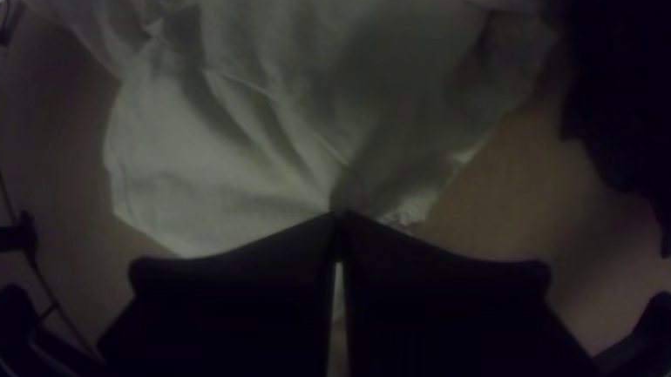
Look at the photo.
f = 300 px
Let me know the depth of point (x=420, y=31).
Answer: around 13.5 centimetres
Work out how far point (x=116, y=95) is from the camera's viewpoint.
Answer: around 16.5 centimetres
What's the z-distance of point (x=166, y=250) from the camera?
Answer: around 15.7 centimetres
Looking at this photo, what's the depth of point (x=569, y=205)?
Answer: around 15.1 centimetres
Camera-to-point (x=439, y=232) range?
Answer: around 15.9 centimetres
Where along the depth axis is point (x=523, y=104), counting from the camera?
Answer: around 15.2 centimetres
What is the depth value of point (x=473, y=26)?
Answer: around 13.4 centimetres
